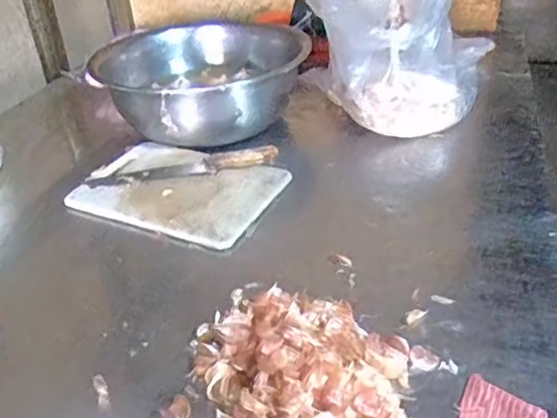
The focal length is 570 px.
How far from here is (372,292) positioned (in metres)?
0.769

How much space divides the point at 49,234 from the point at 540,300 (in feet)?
2.473

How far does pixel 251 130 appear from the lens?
1.105m

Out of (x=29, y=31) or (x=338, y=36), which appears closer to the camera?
(x=338, y=36)

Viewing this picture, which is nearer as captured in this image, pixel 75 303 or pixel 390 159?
pixel 75 303

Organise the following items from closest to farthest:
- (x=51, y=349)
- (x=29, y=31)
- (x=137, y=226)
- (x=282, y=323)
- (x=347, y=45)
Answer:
(x=282, y=323) → (x=51, y=349) → (x=137, y=226) → (x=347, y=45) → (x=29, y=31)

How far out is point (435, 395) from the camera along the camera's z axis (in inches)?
24.60

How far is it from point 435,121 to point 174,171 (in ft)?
1.667

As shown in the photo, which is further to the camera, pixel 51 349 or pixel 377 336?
pixel 51 349

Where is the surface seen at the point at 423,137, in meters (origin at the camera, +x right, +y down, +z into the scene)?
(0.280, -0.138, 1.108)

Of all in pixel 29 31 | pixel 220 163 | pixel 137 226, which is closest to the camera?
pixel 137 226

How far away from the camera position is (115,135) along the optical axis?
1456 mm

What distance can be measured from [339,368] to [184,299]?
262mm

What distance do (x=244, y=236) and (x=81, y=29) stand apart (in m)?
1.124

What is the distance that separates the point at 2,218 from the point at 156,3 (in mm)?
1037

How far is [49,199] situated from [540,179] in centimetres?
89.0

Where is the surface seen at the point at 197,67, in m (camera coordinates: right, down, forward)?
(-0.184, -0.320, 1.297)

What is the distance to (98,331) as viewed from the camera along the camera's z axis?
0.755 m

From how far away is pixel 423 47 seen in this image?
1104 mm

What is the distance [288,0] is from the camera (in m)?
1.701

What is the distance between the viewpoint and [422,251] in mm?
813

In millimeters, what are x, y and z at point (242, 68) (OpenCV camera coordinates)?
(-81, -317, 1292)

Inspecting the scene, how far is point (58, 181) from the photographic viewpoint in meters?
1.160
